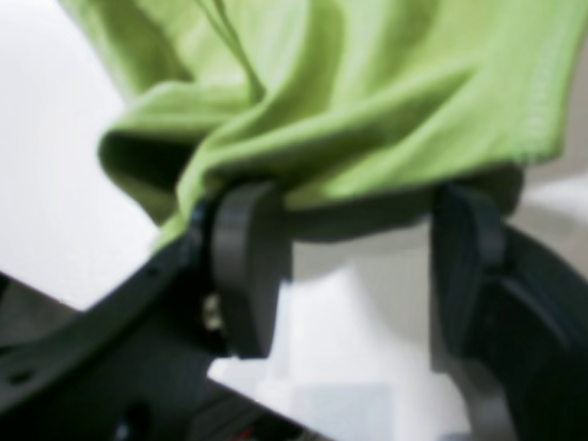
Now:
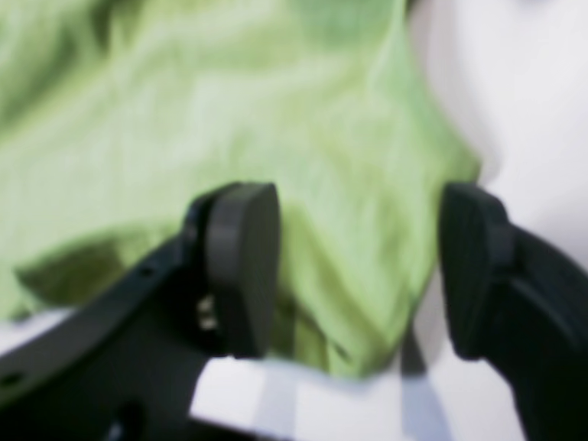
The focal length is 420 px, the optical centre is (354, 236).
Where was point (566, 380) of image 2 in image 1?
on the gripper
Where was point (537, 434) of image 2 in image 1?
on the gripper
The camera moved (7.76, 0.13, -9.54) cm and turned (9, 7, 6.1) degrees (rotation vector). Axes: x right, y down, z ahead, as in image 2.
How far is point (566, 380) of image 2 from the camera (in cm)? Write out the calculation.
In image 1: it moves with the camera, so can't triangulate
Depth by eye ≈ 6.5 cm
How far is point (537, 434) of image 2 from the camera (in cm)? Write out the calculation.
In image 1: it moves with the camera, so can't triangulate
Depth by eye ≈ 7.5 cm
